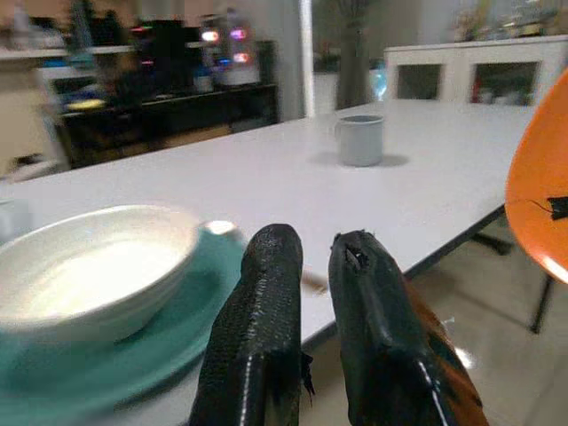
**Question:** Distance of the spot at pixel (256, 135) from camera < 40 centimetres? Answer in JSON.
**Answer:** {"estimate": false}

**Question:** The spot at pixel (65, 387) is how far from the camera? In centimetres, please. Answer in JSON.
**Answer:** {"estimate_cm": 21.1}

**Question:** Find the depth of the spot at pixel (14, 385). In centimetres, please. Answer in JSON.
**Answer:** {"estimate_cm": 21.3}

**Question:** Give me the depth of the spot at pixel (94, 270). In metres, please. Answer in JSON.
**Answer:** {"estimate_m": 0.282}

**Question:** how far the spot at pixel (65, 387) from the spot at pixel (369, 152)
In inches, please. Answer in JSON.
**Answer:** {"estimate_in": 20.3}

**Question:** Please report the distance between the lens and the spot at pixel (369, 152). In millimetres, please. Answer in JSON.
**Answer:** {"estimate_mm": 603}

